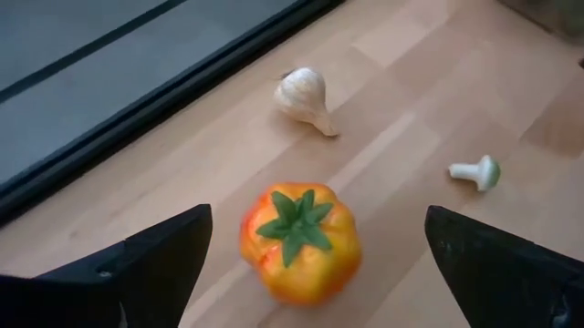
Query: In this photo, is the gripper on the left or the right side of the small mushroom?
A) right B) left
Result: B) left
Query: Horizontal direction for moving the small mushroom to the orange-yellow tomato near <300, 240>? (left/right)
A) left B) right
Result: A) left
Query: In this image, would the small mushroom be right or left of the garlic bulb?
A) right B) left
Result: A) right
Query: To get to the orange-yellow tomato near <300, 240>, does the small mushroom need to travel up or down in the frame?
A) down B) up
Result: A) down
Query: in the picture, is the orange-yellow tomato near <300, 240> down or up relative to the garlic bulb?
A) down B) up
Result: A) down
